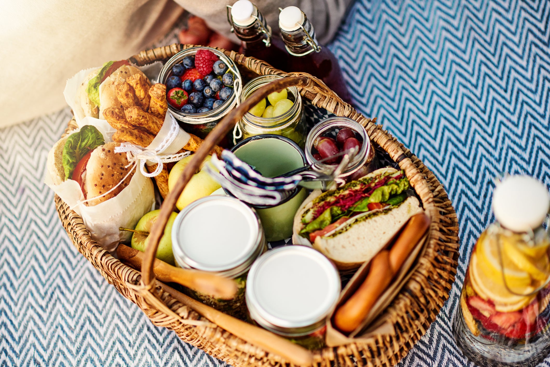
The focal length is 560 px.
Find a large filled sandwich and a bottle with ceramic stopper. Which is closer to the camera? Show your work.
Large filled sandwich: at (357, 217), depth ≈ 57.3 cm
Bottle with ceramic stopper: at (310, 51), depth ≈ 69.0 cm
Depths: 57.3 < 69.0
Closer: large filled sandwich
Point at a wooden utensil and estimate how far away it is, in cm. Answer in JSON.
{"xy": [181, 274], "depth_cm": 53.1}
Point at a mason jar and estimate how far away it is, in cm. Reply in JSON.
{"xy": [219, 245], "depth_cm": 54.5}
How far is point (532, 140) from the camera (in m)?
0.753
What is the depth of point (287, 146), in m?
0.611
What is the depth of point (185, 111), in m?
0.669
